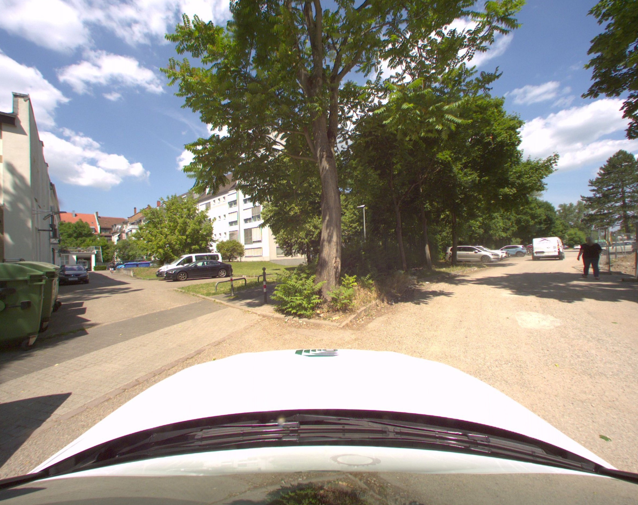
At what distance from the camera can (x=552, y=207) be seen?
200 feet

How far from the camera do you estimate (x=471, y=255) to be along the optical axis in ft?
80.9

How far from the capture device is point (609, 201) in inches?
1882

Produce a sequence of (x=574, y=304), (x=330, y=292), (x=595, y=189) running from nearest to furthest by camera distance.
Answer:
(x=330, y=292)
(x=574, y=304)
(x=595, y=189)

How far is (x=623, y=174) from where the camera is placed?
46.0m

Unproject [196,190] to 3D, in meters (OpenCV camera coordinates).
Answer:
(-3.51, -1.76, 7.36)

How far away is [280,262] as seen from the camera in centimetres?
3863

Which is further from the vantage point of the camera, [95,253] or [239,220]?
[95,253]

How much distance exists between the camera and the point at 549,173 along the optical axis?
16905mm

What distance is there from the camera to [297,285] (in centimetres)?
585

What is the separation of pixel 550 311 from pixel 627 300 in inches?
94.2

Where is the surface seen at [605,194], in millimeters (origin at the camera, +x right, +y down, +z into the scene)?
(51946, -10436, 48686)

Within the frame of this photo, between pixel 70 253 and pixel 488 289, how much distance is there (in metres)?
82.9

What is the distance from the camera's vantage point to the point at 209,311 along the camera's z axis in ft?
22.5

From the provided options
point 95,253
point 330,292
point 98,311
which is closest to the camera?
point 330,292

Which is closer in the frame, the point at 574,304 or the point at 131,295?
the point at 574,304

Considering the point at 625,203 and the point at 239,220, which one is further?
the point at 625,203

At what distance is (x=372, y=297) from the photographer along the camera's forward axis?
267 inches

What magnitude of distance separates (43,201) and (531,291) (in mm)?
24383

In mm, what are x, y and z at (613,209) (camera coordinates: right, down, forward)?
(51238, -7389, 46771)

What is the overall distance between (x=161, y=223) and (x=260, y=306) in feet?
86.5

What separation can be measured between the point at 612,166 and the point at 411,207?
190 ft

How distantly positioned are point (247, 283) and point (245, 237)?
99.7ft
